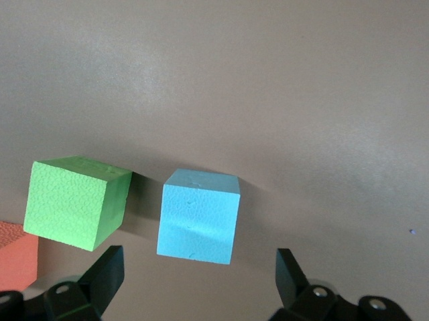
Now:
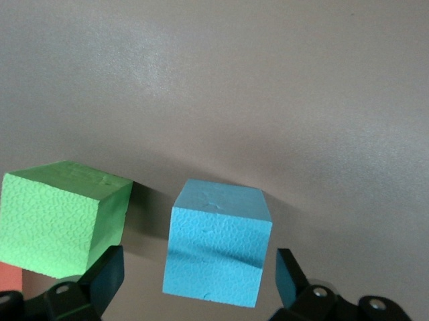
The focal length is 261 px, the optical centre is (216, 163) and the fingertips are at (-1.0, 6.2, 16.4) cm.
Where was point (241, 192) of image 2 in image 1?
[220, 177]
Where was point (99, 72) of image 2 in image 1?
[105, 83]
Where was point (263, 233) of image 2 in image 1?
[233, 203]
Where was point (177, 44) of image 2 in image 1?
[167, 60]
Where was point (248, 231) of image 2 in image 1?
[222, 202]
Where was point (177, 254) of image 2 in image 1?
[167, 222]
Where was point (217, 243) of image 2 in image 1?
[199, 212]
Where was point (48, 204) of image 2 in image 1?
[67, 185]
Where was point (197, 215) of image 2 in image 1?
[183, 190]
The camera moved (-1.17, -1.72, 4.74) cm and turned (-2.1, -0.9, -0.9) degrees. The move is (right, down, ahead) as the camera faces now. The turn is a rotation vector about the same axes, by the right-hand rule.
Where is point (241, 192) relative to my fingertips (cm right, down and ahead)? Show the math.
In image 1: (220, 177)
Lens distortion: small
With the camera's turn undone = (220, 177) rotated by (2.1, 0.9, 0.9) degrees = (224, 168)
Disparity in y = 168 - 192 = -24 px
Pixels from centre = 168 - 163 = 5 px
Depth = (focal length * move down - pixels from centre * move ahead) / disparity = (261 * (-1.72) - 5 * 4.74) / (-24) = (-448.92 - 23.7) / (-24) = -472.62 / (-24) = 19.7 cm
Right of the camera = (x - centre x) * depth / focal length = (241 - 216) * 19.7 / 261 = 1.9 cm
Down from the camera = (y - centre y) * depth / focal length = (192 - 163) * 19.7 / 261 = 2.2 cm
From the fingertips = (right, down, depth) - fingertips = (1.9, 2.2, 19.7) - (-1.0, 6.2, 16.4) = (2.9, -4.0, 3.3) cm
Between the fingers? no
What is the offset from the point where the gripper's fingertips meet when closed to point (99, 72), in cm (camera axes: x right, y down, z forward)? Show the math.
In image 1: (105, 83)
Lens distortion: small, but the shift is too small to rely on once the turn is undone
Depth: about 19.7 cm
Right of the camera = (x - centre x) * depth / focal length = (99 - 216) * 19.7 / 261 = -8.8 cm
Down from the camera = (y - centre y) * depth / focal length = (72 - 163) * 19.7 / 261 = -6.9 cm
From the fingertips = (right, down, depth) - fingertips = (-8.8, -6.9, 19.7) - (-1.0, 6.2, 16.4) = (-7.8, -13.1, 3.3) cm
Between the fingers? no
